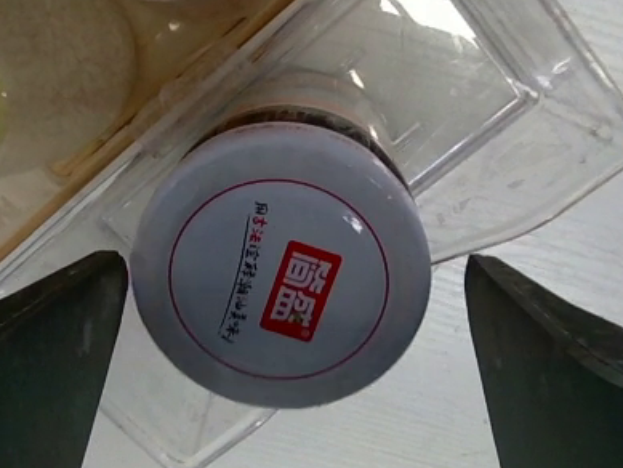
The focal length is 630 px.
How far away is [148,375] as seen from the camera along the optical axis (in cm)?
25.4

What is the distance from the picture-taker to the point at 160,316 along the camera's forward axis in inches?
4.81

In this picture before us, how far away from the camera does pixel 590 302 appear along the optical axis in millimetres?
236

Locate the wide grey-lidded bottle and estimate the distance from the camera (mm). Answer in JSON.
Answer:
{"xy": [281, 268], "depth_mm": 117}

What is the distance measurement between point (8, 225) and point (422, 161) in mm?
132

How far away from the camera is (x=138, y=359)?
0.826 feet

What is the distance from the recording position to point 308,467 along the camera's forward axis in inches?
10.57

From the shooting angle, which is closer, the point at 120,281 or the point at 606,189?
the point at 120,281

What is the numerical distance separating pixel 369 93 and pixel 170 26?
2.73 inches

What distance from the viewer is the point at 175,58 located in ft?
0.680

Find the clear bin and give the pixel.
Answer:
[519, 112]

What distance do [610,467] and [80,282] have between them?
98mm

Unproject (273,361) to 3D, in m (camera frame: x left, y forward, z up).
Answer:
(0.007, 0.123, -0.024)

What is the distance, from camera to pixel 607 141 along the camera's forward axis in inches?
8.42

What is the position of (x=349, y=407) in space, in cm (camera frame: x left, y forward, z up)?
(-1.6, 25.7, -7.0)

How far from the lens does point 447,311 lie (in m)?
0.240

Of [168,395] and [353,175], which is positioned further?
[168,395]

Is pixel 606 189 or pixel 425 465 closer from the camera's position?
pixel 606 189

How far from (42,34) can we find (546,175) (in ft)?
0.546
